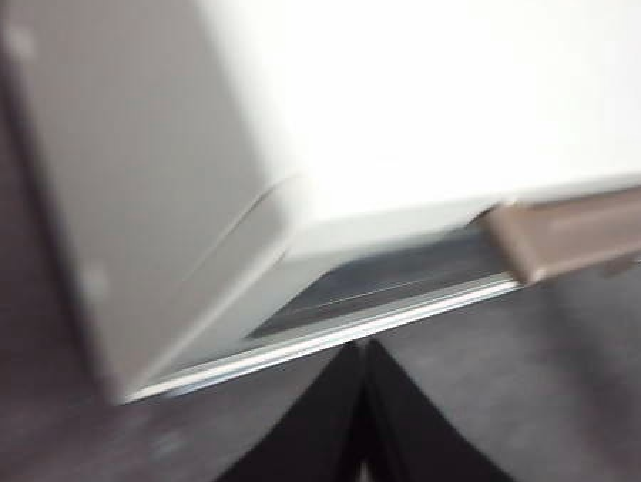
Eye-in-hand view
depth of the spot at pixel (576, 388)
Measure in inches.
18.3 in

I'd like to know the distance between the spot at pixel (543, 94) and the spot at pixel (288, 9). Measure in inches.
3.7 in

From the camera's viewpoint, is the spot at pixel (288, 9) closer in than the spot at pixel (617, 241)?
yes

So how far is the spot at pixel (586, 467) from the spot at pixel (576, 388)? Measure in inches.
2.1 in

If I'm looking through this camera, how far away is the spot at pixel (564, 153)? Measure in inches.
8.0 in

Find the distance between the spot at pixel (564, 153) and the spot at pixel (334, 260). Measure in inches.
3.2 in

I'm trying to tell which is farther from the camera, the spot at pixel (586, 467) or the spot at pixel (543, 94).
the spot at pixel (586, 467)

What distance is the spot at pixel (334, 260) from the camera at? Measure in inches.
7.5 in

